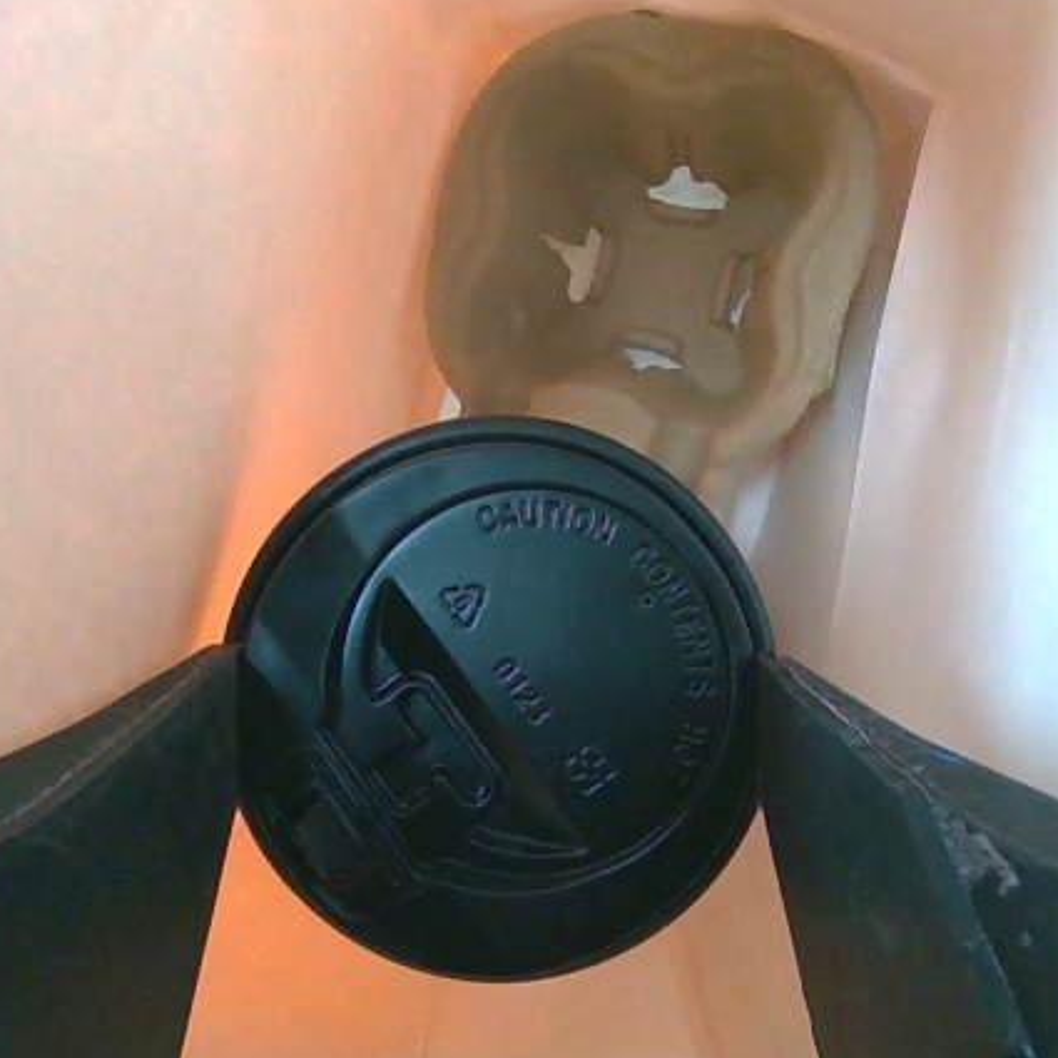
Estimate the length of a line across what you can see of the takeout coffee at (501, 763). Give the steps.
Real span ≈ 8.1 cm
Endpoints: (501, 421), (501, 979)
Apparent span = 979 − 421 = 558 px
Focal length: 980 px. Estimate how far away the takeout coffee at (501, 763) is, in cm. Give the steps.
Distance = focal length × real span ÷ apparent span = 980 × 8.1 ÷ 558 = 14.2 cm
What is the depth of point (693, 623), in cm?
14.4
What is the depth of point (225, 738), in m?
0.135
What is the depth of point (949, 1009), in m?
0.082
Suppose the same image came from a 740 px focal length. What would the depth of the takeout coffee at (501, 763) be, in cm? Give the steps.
Distance = focal length × real span ÷ apparent span = 740 × 8.1 ÷ 558 = 10.7 cm
